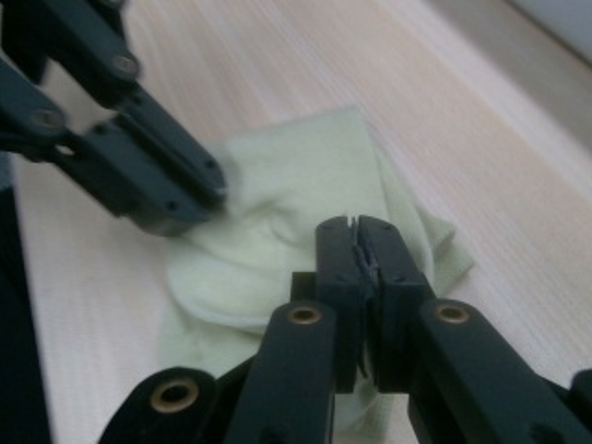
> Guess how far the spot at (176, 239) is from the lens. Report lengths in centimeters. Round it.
15
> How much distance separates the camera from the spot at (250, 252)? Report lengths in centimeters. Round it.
12
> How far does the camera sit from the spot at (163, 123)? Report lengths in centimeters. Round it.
12
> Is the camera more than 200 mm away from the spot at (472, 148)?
no
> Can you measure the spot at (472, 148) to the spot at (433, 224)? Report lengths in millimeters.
41
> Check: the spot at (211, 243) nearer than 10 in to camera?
yes
